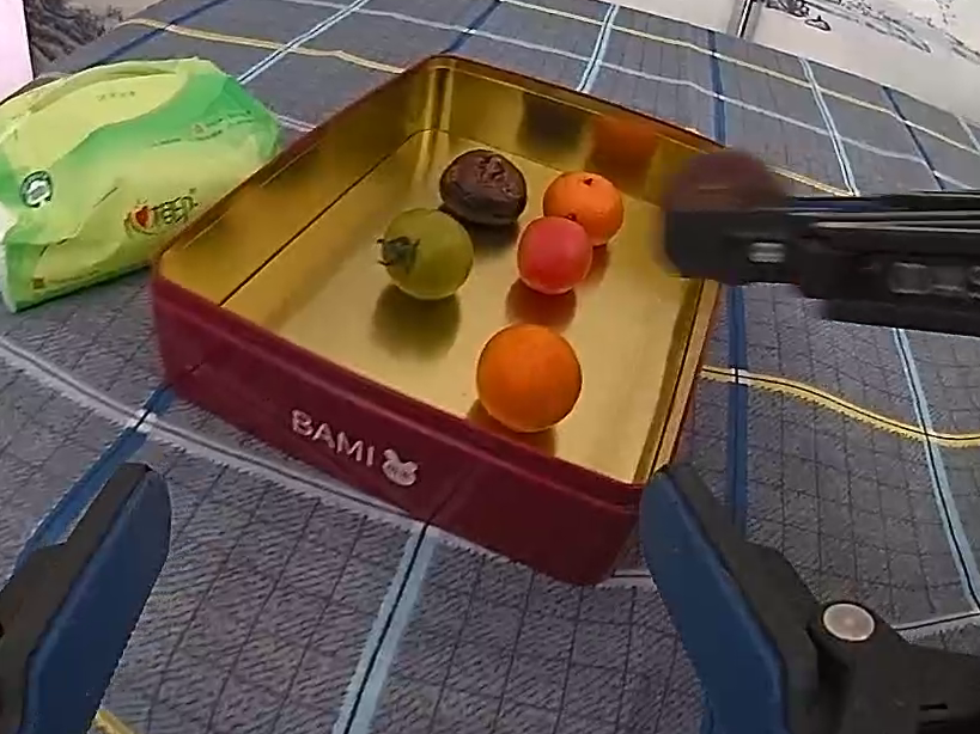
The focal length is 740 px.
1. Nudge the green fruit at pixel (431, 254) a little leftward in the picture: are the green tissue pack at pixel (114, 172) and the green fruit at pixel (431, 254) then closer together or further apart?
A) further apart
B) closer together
B) closer together
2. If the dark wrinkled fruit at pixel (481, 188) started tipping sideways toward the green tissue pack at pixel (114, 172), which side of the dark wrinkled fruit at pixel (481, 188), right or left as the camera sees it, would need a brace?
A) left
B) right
A) left
